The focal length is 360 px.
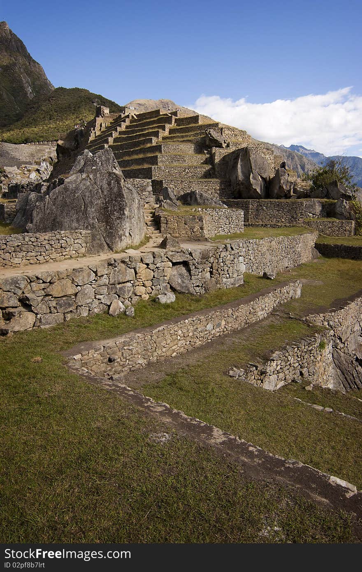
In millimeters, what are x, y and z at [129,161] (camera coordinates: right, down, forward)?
(-4363, -10584, 30516)

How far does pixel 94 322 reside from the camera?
8781 mm

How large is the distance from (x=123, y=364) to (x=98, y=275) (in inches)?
102

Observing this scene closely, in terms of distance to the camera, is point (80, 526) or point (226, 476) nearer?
point (80, 526)

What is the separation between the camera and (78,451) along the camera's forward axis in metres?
4.10

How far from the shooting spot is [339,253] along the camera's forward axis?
24641 millimetres

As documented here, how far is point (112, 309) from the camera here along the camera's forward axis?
9.39m

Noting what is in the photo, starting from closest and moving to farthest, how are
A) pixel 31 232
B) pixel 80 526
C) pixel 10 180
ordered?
pixel 80 526 < pixel 31 232 < pixel 10 180

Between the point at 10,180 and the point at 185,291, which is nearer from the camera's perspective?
the point at 185,291

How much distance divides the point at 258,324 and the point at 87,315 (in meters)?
5.78

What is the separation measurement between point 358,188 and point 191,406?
109ft

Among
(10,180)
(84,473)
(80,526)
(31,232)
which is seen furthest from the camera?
(10,180)

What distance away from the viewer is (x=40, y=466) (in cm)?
378

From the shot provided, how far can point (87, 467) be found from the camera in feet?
12.6

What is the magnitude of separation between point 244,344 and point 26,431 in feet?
21.9

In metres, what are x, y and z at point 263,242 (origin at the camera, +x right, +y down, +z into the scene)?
(4.26, -2.24, 18.42)

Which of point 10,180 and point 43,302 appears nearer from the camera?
point 43,302

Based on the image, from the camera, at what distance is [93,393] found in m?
5.66

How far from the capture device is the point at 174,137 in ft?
108

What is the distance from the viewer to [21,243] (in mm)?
9484

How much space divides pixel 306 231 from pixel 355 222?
560cm

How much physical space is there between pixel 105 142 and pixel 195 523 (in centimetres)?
3692

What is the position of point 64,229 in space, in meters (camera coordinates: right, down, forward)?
(-3.56, -1.72, 10.96)
